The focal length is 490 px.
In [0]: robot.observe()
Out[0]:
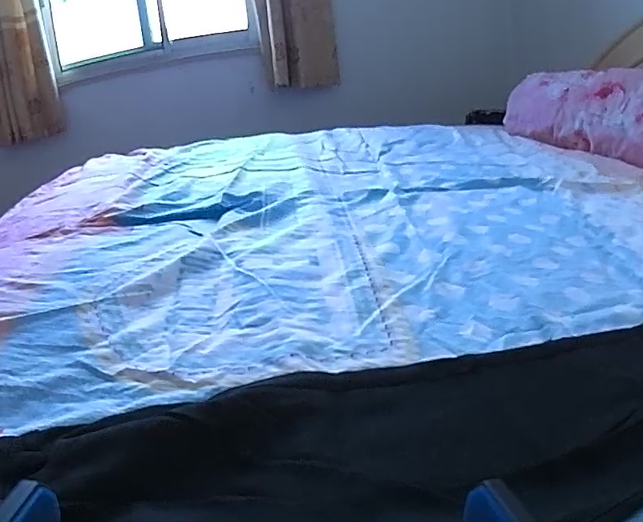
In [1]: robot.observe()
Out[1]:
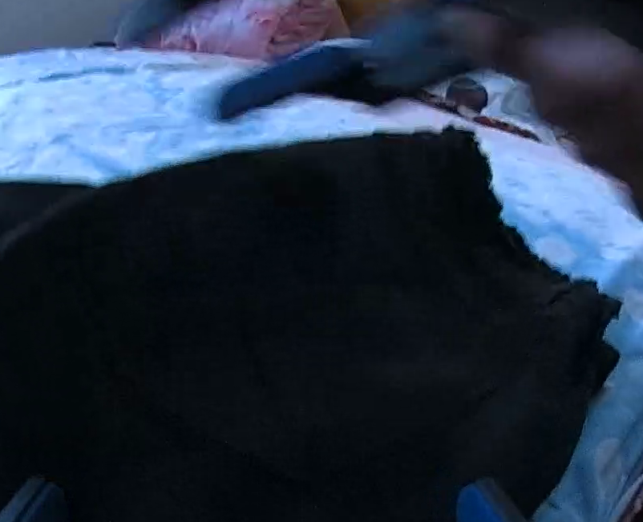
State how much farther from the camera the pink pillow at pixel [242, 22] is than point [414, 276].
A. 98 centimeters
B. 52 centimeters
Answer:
A.
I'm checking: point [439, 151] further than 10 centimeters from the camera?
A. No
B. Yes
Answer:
B.
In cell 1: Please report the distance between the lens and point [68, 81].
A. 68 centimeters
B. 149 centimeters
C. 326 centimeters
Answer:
A.
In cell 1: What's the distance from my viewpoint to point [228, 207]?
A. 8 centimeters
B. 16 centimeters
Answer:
B.
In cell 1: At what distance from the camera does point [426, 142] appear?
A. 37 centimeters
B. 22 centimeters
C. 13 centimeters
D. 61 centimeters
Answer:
B.
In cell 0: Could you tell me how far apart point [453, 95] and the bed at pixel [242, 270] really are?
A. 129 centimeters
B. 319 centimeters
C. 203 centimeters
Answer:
C.
